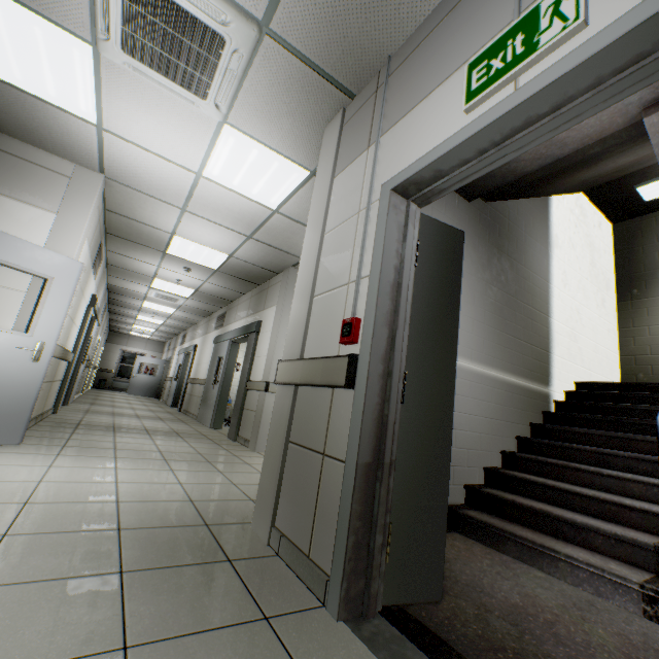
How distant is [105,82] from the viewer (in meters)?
2.87

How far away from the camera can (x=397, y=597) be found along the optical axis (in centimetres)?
157

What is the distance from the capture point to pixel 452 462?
10.2 feet

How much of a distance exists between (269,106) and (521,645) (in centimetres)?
383

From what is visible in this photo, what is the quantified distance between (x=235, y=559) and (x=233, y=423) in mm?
4870

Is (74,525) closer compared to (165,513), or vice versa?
(74,525)

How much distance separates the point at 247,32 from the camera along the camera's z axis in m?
2.26

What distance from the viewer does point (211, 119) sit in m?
3.09

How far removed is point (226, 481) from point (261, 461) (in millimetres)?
1337

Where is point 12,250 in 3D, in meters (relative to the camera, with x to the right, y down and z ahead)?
(-3.18, -0.79, 3.31)

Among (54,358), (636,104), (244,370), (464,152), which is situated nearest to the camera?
(464,152)

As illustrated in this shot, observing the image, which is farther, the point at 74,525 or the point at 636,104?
the point at 636,104

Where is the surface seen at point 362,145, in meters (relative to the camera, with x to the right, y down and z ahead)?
(0.24, -1.30, 2.34)

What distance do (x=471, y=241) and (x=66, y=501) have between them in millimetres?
4230

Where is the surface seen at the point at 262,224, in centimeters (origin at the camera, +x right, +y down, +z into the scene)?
(-99, -154, 485)

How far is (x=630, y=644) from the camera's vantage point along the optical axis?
1.55 m

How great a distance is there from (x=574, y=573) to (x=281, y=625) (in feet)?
6.49

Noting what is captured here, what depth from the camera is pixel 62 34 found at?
2.51m

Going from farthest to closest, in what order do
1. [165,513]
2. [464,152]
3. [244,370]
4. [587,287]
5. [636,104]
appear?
[244,370] → [587,287] → [636,104] → [165,513] → [464,152]

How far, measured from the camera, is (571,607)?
182cm

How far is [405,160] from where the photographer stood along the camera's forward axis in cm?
186

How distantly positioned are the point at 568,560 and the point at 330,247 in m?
2.60

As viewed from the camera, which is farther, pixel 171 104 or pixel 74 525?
pixel 171 104
